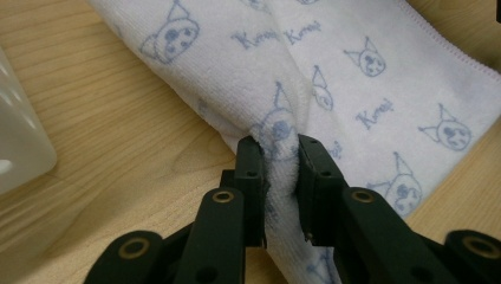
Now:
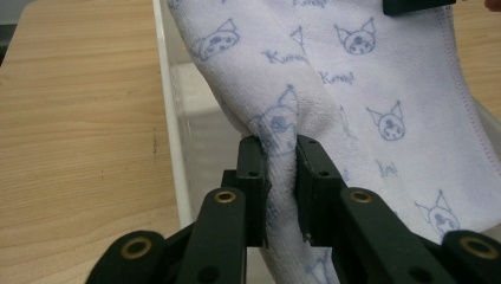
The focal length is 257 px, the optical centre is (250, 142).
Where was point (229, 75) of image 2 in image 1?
moved
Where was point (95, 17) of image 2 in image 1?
out of view
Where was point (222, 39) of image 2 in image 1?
moved
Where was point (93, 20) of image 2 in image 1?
out of view
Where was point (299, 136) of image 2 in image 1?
moved
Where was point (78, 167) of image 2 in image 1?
out of view
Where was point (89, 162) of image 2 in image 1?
out of view
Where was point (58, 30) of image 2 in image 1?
out of view
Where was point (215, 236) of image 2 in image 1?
on the gripper
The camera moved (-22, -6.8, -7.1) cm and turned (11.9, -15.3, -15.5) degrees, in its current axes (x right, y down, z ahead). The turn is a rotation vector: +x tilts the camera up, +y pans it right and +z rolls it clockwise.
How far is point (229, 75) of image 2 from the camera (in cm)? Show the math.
In image 1: it moved, so can't triangulate
Estimated depth ≈ 9.5 cm
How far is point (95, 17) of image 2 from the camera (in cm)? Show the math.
In image 1: out of view, so can't triangulate
Estimated depth ≈ 34.1 cm
